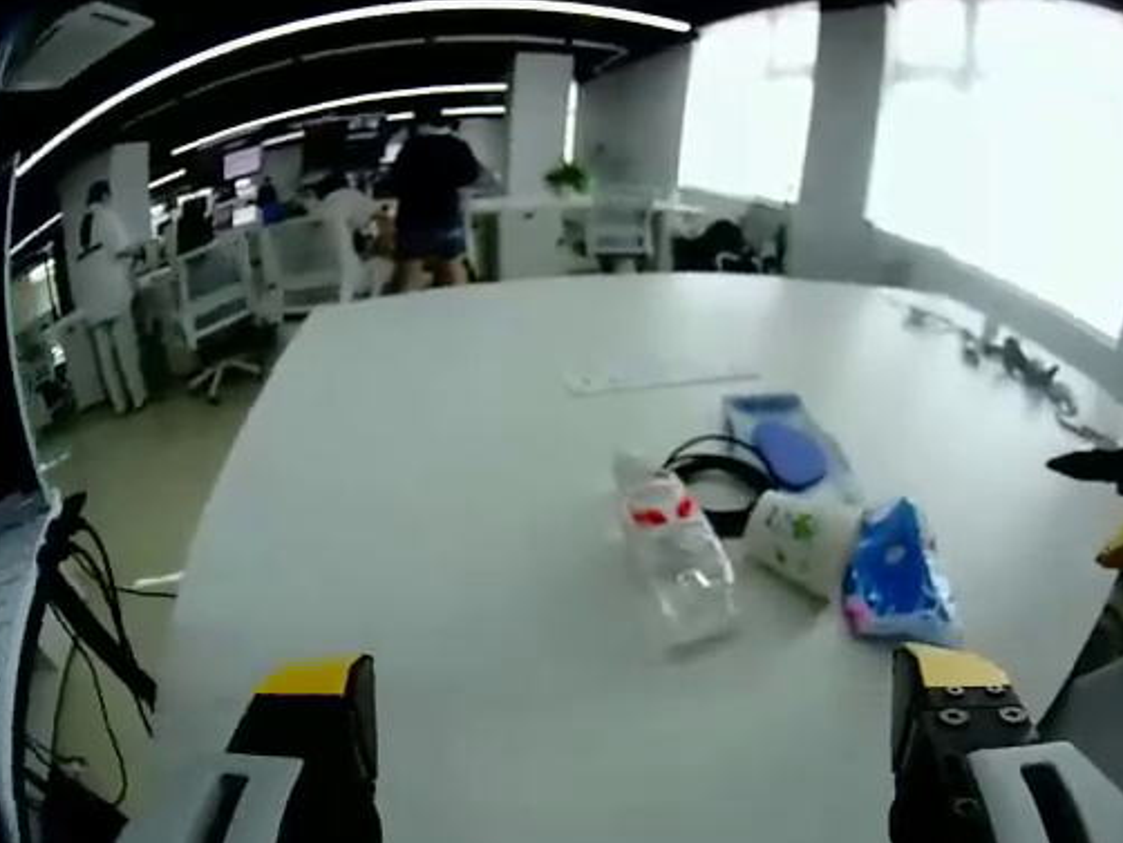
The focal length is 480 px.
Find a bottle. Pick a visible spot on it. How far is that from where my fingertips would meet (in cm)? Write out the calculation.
Where the fingertips would meet: pixel (611, 639), depth ≈ 12.4 cm
Bottle: pixel (674, 544), depth ≈ 31.8 cm
Ahead = object depth − fingertip depth = 31.8 − 12.4 = 19.4 cm
Right of the fingertips ≈ 3.9 cm
Down from the fingertips ≈ 0.9 cm
Straight-line distance = √(ahead² + right² + down²) = √(19.4² + 3.9² + 0.9²) = 19.8 cm
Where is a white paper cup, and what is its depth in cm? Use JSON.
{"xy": [799, 537], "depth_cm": 32.3}
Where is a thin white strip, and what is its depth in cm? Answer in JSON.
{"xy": [479, 86], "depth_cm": 440.4}
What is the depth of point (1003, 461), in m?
0.529
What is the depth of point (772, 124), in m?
2.840
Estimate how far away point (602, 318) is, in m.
0.830
